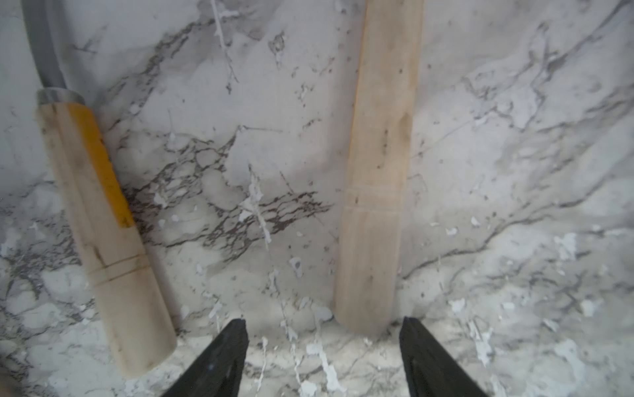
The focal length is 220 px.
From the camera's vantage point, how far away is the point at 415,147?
99mm

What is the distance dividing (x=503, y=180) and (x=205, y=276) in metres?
0.149

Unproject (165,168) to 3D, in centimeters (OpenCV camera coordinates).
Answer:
(-8.3, -1.7, 11.9)

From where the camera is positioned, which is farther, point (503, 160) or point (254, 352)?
point (254, 352)

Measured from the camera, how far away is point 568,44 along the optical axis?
87 mm

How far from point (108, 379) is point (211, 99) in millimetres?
172

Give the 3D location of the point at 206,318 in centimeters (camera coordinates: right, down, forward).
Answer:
(-6.3, 6.0, 12.3)

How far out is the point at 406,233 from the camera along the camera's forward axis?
0.102 metres

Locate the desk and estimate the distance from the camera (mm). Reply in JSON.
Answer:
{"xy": [514, 172], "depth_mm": 93}

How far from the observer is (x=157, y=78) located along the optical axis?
0.381ft

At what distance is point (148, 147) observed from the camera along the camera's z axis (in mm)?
120

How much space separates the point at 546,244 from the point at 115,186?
203 millimetres

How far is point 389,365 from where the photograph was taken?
4.27 inches

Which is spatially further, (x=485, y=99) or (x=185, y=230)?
(x=185, y=230)

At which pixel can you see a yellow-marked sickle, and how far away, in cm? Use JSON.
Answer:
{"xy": [103, 224], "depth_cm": 10.6}

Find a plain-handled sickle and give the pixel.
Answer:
[377,172]

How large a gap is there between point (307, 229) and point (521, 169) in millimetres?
95

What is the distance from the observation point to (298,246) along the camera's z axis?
111 mm

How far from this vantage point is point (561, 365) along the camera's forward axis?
0.316ft
